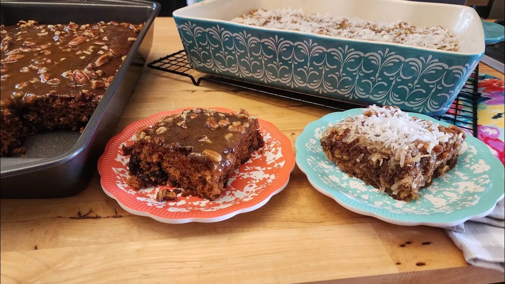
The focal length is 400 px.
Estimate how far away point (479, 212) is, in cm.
28.5
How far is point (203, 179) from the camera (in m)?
0.326
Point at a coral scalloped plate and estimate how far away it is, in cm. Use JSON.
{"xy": [193, 207], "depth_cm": 32.1}
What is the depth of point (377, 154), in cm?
32.6
